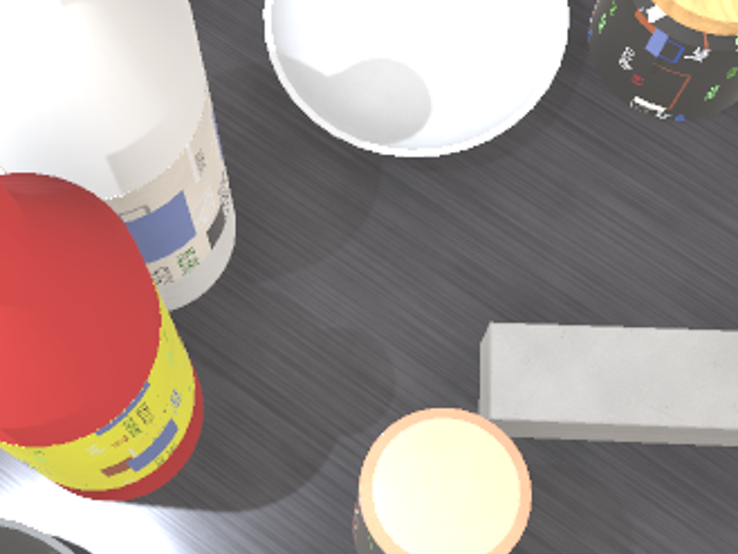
At what distance from the camera does the bottle at (72,32) appear?

37.0 cm

Please identify which of the surface at (75,178) and the surface at (532,189) is nearest the camera.

the surface at (75,178)

Is the surface at (418,241) at less than 100 cm from the camera?

yes

How far does the surface at (685,539) lie from the point of view of this shot?

56.7 cm

Of the surface at (496,70) and the surface at (104,339), which one is farther from the camera?

the surface at (496,70)

Could you estimate how far the surface at (243,319) is from the camera?

58.6 cm

Between the surface at (104,339) and the bottle at (72,32), how far is it?

8.3 cm

